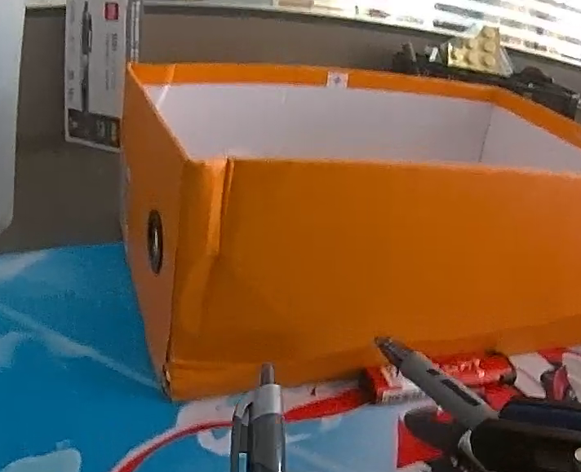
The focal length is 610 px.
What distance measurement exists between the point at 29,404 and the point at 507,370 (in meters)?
0.22

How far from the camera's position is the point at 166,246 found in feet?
0.74

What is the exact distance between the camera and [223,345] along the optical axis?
0.23 metres

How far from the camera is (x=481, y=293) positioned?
265mm

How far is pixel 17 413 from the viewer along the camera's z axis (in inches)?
8.64

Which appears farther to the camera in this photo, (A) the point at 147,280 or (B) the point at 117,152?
(B) the point at 117,152

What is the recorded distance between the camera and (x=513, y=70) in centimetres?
66.9

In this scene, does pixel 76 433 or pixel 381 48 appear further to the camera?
pixel 381 48

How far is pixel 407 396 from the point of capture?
25.8 centimetres

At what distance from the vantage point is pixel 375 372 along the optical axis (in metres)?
0.26

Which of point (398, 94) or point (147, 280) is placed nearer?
point (147, 280)

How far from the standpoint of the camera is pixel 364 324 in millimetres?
249

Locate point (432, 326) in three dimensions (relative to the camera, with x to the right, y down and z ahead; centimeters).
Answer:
(6.3, 3.9, 26.3)

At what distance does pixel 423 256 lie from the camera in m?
0.24

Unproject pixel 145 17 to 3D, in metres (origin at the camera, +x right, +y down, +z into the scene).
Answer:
(-0.132, -0.211, 0.541)

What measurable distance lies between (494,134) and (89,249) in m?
0.32

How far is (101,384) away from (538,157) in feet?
1.12

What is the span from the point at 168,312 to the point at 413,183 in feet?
0.34

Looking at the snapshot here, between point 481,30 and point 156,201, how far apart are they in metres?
0.52

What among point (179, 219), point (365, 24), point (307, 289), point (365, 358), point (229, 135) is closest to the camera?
point (179, 219)

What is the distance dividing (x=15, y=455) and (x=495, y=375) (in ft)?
0.70

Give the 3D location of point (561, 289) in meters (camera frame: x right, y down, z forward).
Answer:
(0.136, 0.023, 0.285)

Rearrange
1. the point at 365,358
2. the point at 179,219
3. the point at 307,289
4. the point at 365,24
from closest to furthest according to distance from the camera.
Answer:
the point at 179,219, the point at 307,289, the point at 365,358, the point at 365,24
